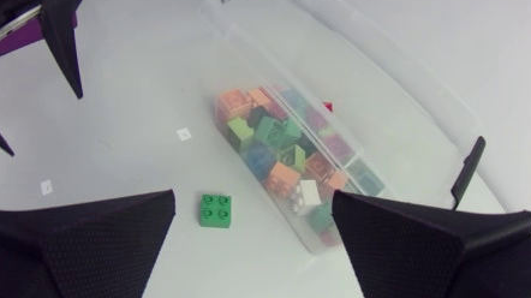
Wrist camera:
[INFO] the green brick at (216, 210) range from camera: 27.5 centimeters
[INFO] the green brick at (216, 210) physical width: 3.4 centimeters
